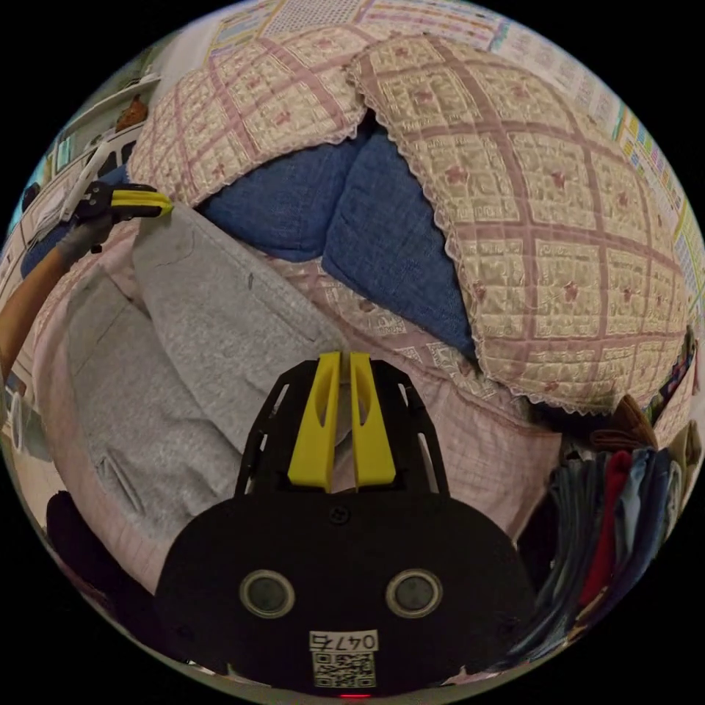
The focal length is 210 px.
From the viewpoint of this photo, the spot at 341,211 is 34.8cm away.
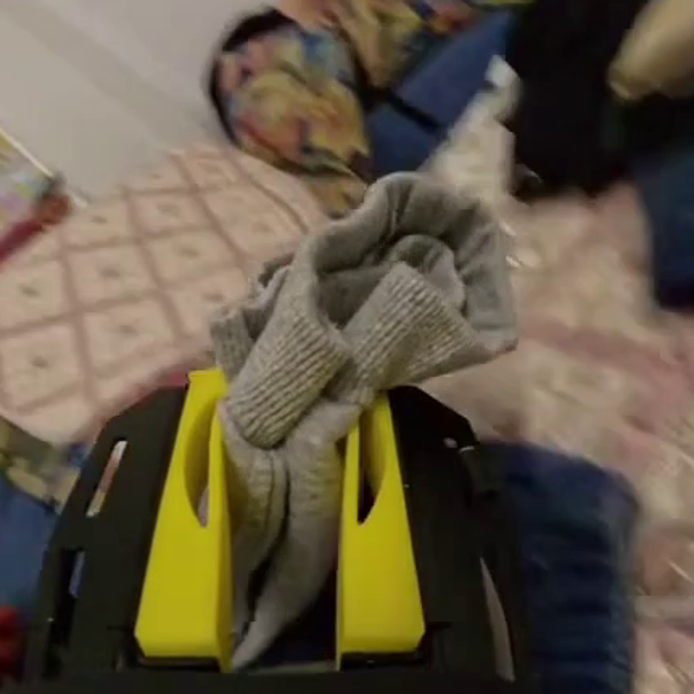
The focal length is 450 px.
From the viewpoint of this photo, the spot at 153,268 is 91.1cm away.
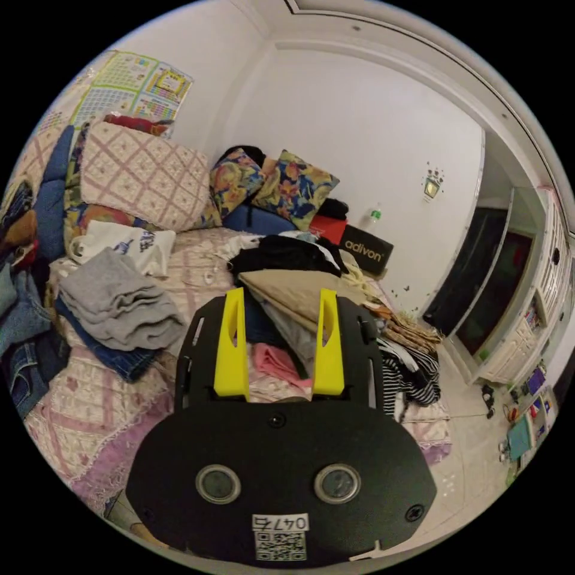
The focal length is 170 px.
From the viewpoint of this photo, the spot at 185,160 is 82.3cm away.
